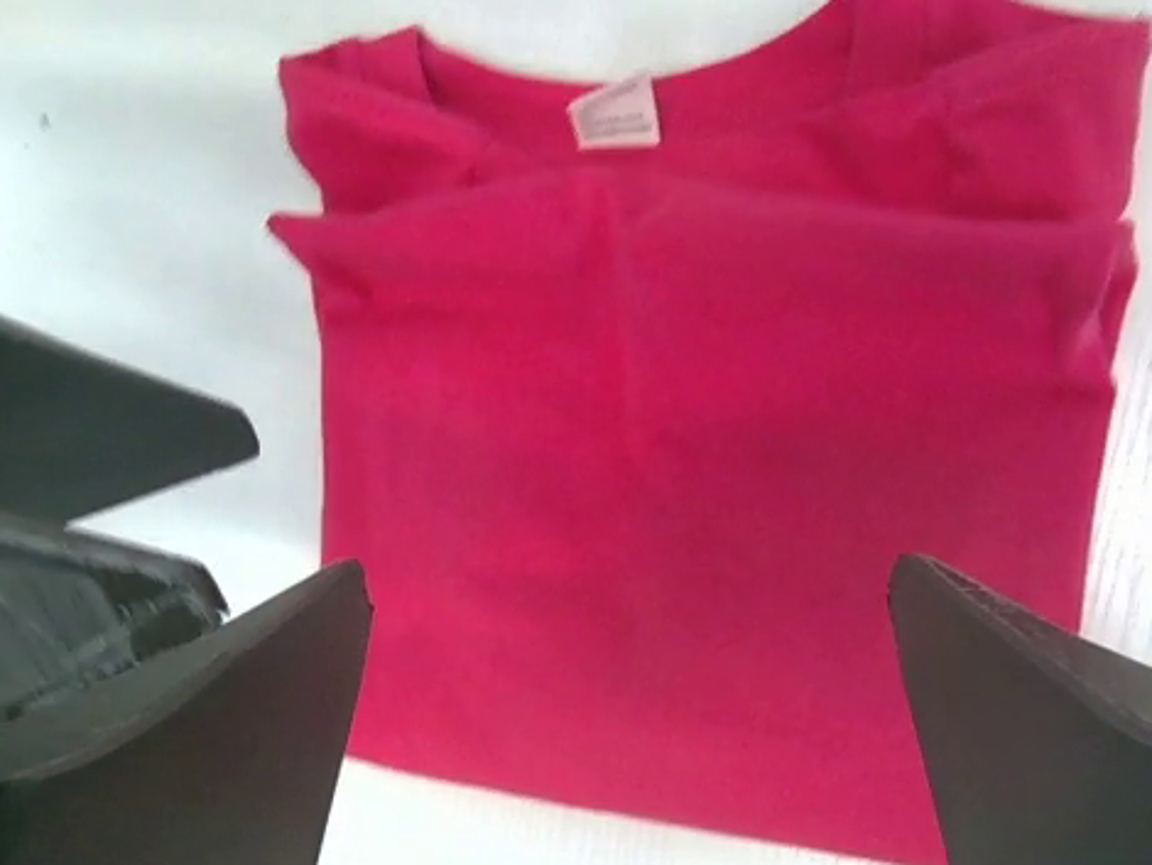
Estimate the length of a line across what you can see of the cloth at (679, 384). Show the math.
Real size ≈ 24.3 cm
Edges: (320, 328), (1102, 451)
Apparent size = √((1102 - 320)² + (451 - 328)²) = 792 px
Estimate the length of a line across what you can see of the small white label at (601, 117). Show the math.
Real size ≈ 2.6 cm
Edges: (573, 123), (655, 108)
Apparent size = √((655 - 573)² + (123 - 108)²) = 83 px
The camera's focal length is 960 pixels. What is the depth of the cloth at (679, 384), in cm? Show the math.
Depth = focal length · real size / apparent size = 960 · 24.3 / 792 = 29.5 cm
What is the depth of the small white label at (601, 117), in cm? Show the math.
Depth = focal length · real size / apparent size = 960 · 2.6 / 83 = 30.1 cm
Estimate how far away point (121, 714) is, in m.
0.087
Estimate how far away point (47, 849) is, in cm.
6.8
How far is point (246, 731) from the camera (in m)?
0.103
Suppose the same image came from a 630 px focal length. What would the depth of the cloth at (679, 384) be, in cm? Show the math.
Depth = focal length · real size / apparent size = 630 · 24.3 / 792 = 19.3 cm
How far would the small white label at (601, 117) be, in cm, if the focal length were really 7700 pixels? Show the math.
Depth = focal length · real size / apparent size = 7700 · 2.6 / 83 = 241.2 cm
